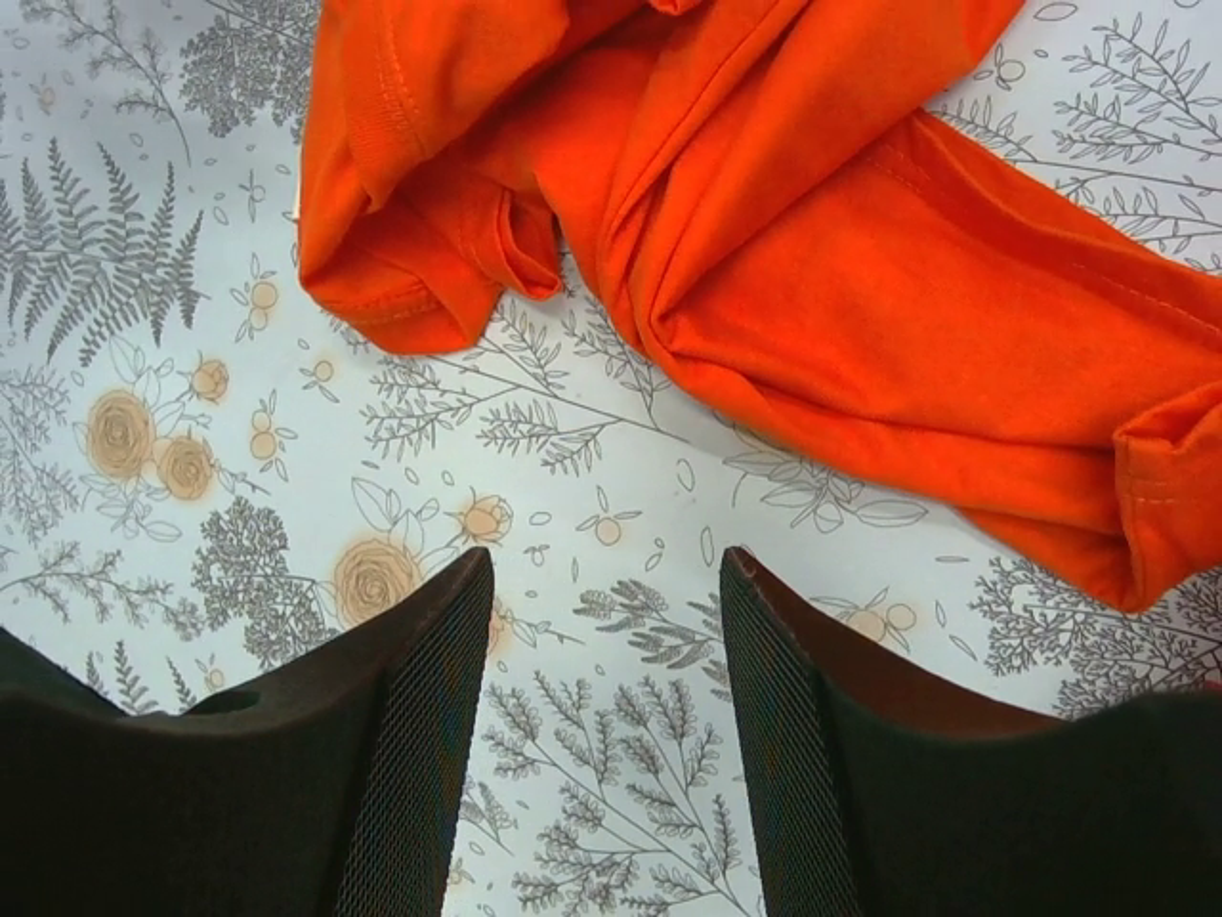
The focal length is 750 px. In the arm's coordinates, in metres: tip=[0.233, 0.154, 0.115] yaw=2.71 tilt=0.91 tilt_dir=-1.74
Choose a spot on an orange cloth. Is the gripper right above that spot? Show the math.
Orange cloth: at (821, 268)
Going straight down, the gripper lands at: (709, 524)
Error right in the picture ≈ 0.037 m
Error up in the picture ≈ 0.078 m
Picture right, in the arm's axes = (cos(yaw), sin(yaw)) = (cos(2.71), sin(2.71)) = (-0.908, 0.418)
Picture up, in the arm's axes = (-sin(yaw), cos(yaw)) = (-0.418, -0.908)
Move = error right × picture right + error up × picture up = 0.037 × (-0.908, 0.418) + 0.078 × (-0.418, -0.908) = (-0.066, -0.055) m
New position = tip + move = (0.233, 0.154) + (-0.066, -0.055) = (0.167, 0.099) m
Distance to move = √((-0.066)² + (-0.055)²) = 0.086 m
Lined up (within 0.02 m)? 0.086 ≥ 0.02, so no
